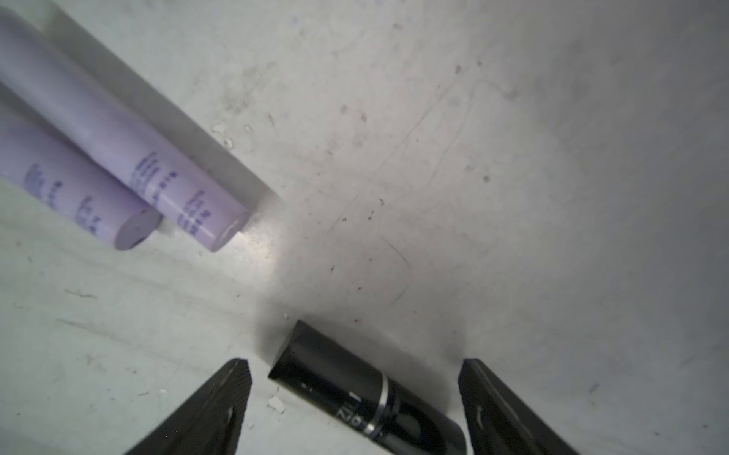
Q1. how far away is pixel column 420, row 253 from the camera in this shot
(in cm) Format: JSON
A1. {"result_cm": 8.9}

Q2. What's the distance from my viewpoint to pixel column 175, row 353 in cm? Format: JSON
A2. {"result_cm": 10.8}

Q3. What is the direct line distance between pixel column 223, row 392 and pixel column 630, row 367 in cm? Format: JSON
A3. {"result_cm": 14.5}

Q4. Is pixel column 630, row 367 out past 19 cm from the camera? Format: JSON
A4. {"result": false}

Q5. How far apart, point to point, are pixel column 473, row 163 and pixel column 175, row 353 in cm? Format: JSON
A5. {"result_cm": 13.5}

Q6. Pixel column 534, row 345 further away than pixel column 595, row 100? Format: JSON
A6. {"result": true}

